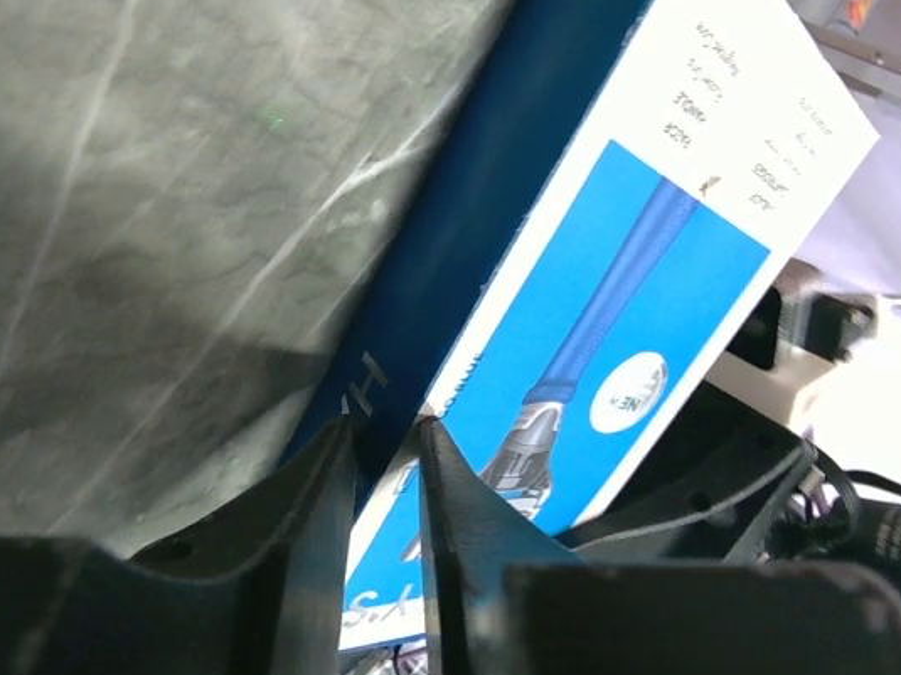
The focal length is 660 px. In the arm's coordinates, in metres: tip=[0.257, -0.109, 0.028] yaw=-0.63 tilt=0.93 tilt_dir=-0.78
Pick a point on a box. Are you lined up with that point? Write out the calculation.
Box: at (719, 138)
Spot straight below the gripper: (382, 430)
Error right in the image ≈ 0.092 m
Error up in the image ≈ 0.035 m
Image right, in the arm's axes = (cos(yaw), sin(yaw)) = (cos(-0.63), sin(-0.63)) = (0.808, -0.589)
Image up, in the arm's axes = (-sin(yaw), cos(yaw)) = (0.589, 0.808)
Move = error right × image right + error up × image up = 0.092 × (0.808, -0.589) + 0.035 × (0.589, 0.808) = (0.095, -0.026) m
Goal = tip + move = (0.257, -0.109) + (0.095, -0.026) = (0.352, -0.135) m
Distance to move = √(0.095² + (-0.026)²) = 0.098 m
Lined up (within 0.02 m)? 0.098 ≥ 0.02, so no
